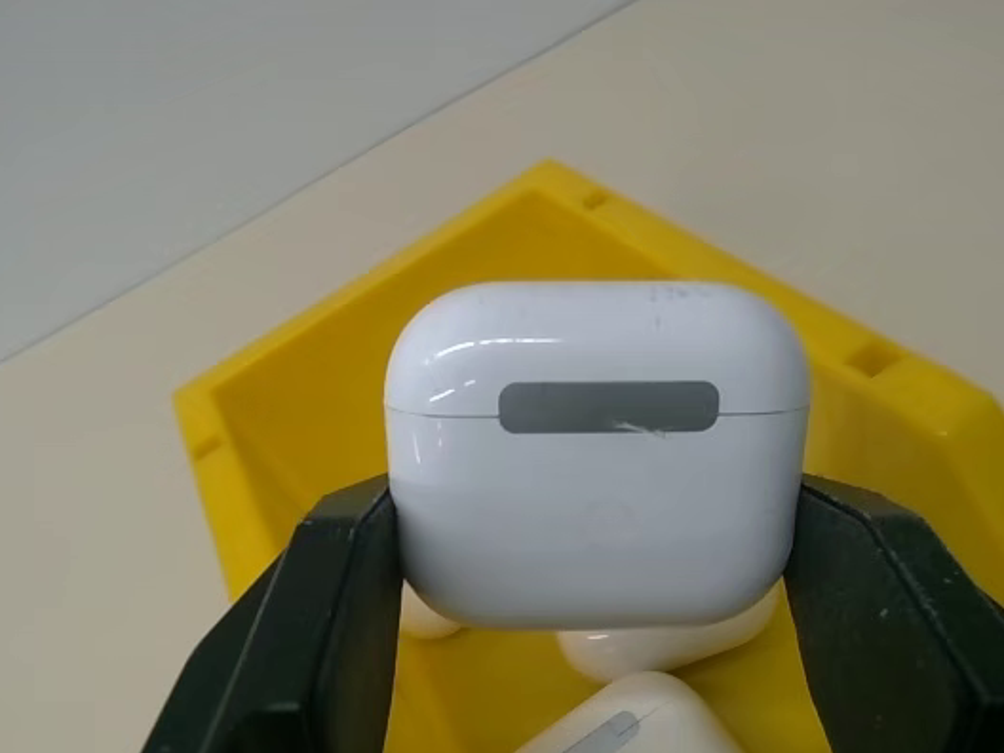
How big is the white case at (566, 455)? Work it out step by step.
Real size ≈ 4.7 cm
Edge pixels: (388, 455), (801, 455)
Size in pixels = 801 − 388 = 413 px
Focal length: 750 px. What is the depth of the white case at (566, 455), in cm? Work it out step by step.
Distance from the camera = focal length × real size / size in pixels = 750 × 4.7 / 413 = 8.5 cm
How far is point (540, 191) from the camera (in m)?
0.175
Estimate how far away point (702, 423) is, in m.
0.082
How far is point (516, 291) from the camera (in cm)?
8.7
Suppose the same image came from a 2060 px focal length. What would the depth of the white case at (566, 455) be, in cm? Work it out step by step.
Distance from the camera = focal length × real size / size in pixels = 2060 × 4.7 / 413 = 23.4 cm
